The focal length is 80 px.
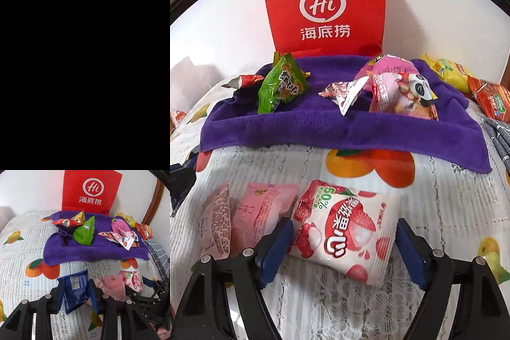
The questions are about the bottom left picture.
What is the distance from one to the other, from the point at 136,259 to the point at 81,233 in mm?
208

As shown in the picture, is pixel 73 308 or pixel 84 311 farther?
pixel 84 311

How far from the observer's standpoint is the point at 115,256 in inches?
8.03

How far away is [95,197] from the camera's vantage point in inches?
10.46

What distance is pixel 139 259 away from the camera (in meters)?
0.248

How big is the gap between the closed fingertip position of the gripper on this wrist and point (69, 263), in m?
0.059

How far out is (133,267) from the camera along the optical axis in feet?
0.717

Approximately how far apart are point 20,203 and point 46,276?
1.402 feet

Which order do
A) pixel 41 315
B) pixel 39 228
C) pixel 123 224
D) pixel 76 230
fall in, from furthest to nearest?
pixel 123 224 → pixel 39 228 → pixel 76 230 → pixel 41 315

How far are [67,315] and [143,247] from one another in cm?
34.3

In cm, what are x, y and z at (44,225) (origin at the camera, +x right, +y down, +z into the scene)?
(-14.3, -10.9, 25.3)

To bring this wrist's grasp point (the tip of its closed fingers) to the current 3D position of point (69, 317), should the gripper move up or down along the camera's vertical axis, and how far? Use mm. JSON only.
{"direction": "down", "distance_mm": 68}

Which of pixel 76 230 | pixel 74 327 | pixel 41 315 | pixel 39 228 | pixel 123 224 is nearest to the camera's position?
pixel 41 315

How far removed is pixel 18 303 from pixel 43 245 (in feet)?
0.516

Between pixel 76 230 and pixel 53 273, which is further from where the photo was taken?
pixel 76 230

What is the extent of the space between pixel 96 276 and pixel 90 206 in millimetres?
284

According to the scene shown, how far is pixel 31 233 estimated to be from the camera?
0.707 ft

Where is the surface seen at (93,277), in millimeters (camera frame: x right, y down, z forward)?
(19, 50, 171)

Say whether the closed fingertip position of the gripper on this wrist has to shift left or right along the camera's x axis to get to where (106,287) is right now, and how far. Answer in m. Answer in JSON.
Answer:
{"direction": "right", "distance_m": 0.060}

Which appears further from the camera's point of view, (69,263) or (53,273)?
(69,263)

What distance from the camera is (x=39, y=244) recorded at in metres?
0.196

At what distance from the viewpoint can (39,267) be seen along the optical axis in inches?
6.18

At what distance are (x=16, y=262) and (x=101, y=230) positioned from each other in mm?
300

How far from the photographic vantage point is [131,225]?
397 mm

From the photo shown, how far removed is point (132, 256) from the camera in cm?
23.6

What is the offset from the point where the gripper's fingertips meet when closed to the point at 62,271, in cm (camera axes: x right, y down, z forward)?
(-3.5, -0.9, 3.6)

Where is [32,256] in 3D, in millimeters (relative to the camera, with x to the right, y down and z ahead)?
(-128, 2, 168)
